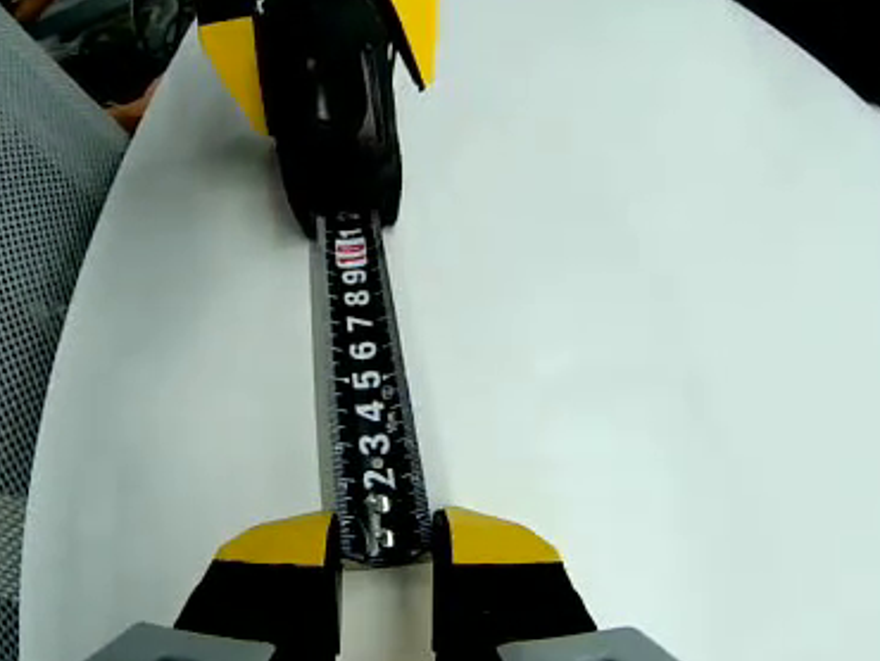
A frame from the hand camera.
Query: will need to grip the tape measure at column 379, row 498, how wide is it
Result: approx. 2.4 centimeters
